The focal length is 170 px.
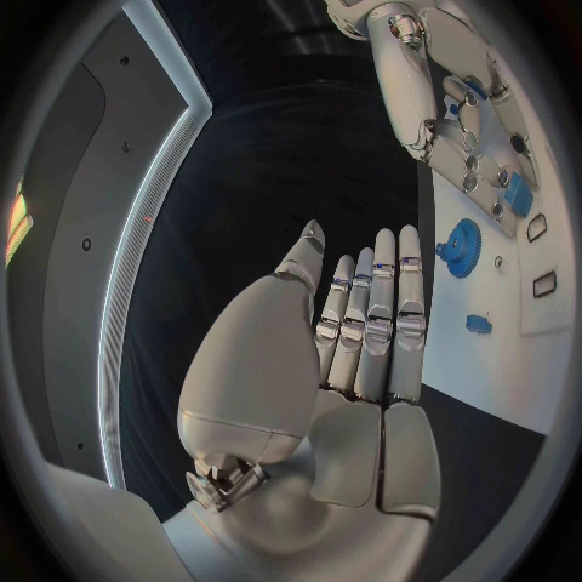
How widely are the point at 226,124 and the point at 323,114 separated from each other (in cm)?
80.6

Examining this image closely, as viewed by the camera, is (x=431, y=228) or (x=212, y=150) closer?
(x=431, y=228)

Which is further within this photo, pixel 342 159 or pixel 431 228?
pixel 342 159

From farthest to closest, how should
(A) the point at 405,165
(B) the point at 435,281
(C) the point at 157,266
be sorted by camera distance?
(C) the point at 157,266, (A) the point at 405,165, (B) the point at 435,281

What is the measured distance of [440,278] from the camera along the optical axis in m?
0.204

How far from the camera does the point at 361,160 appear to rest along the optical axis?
55.5 centimetres

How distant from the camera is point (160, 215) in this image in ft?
3.351

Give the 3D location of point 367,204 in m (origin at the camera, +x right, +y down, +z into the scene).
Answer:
(0.259, -0.247, 0.519)

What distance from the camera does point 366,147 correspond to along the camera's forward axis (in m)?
0.558

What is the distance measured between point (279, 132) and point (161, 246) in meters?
0.959

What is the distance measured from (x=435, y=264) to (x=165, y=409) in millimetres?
1179

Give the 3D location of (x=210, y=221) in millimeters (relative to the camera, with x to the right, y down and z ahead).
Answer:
(-435, -293, 764)

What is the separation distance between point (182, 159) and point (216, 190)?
79.1 cm

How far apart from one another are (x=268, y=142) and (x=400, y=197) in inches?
27.04

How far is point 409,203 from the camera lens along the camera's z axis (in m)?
0.469

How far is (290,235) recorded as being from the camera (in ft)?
1.949

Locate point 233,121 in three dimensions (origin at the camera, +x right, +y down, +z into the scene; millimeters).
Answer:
(-456, -1019, 936)

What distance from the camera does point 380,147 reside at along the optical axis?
53.8 cm

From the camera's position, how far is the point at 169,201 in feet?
3.302

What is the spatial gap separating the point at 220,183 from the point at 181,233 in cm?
34.1

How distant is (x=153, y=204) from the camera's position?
979mm

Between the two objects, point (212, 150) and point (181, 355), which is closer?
point (181, 355)

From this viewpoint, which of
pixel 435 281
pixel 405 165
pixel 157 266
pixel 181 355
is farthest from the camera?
pixel 157 266
